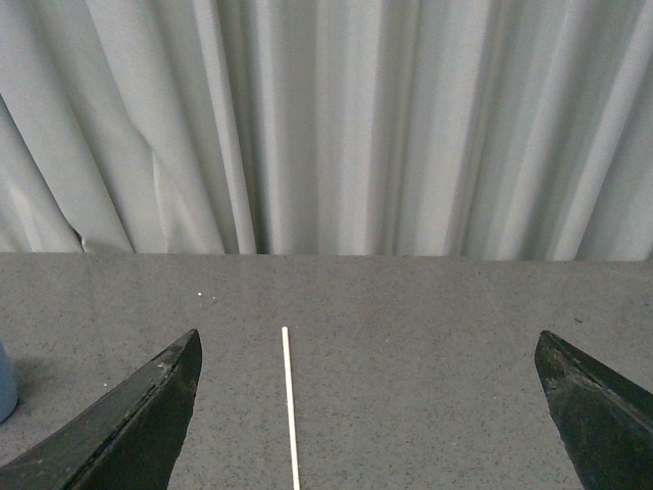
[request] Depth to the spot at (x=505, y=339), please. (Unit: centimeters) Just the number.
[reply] 50.7
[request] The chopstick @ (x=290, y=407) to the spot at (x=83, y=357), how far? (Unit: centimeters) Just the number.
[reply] 26.1
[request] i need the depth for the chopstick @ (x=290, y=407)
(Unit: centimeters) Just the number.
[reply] 41.8
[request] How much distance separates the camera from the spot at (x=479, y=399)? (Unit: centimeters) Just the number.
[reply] 42.7
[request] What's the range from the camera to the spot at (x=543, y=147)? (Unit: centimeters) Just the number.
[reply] 59.0
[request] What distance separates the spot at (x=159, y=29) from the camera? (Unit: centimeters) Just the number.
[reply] 50.5
